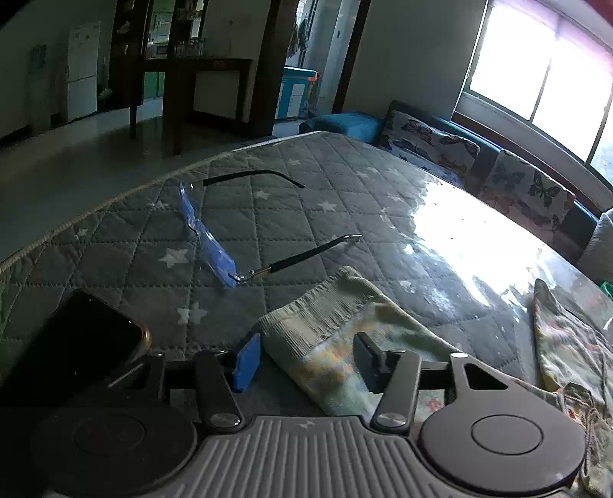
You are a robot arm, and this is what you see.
### What's the distance between the spot at pixel 140,296 and the dark phone at 76,344?
Options: 6.4 centimeters | 29.5 centimeters | 13.8 centimeters
6.4 centimeters

### How far would I have to move to get from the spot at pixel 94,180 to the spot at pixel 221,98 in a straight line?
Options: 210.7 centimeters | 143.3 centimeters | 309.7 centimeters
143.3 centimeters

### If you measured from the camera, would the spot at pixel 140,296 or the dark phone at 76,344 be closer?
Options: the dark phone at 76,344 | the spot at pixel 140,296
the dark phone at 76,344

### Not the pixel distance, the real one: how far is the spot at pixel 375,149 from the spot at pixel 241,420?
Options: 61.2 centimeters | 33.2 centimeters | 112.8 centimeters | 18.0 centimeters
61.2 centimeters

### Where along the depth axis is the spot at pixel 94,180, counting from the camera?
Options: 458.8 centimeters | 272.0 centimeters | 161.2 centimeters
161.2 centimeters

### please estimate depth for the spot at pixel 241,420
Options: 11.9 centimeters | 6.1 centimeters
6.1 centimeters

### Is it the spot at pixel 375,149 or the spot at pixel 366,331 that's farther from the camera?
Options: the spot at pixel 366,331 | the spot at pixel 375,149
the spot at pixel 375,149

### does the camera sit more than 5.7 centimeters from the spot at pixel 197,365
Options: No | Yes
Yes

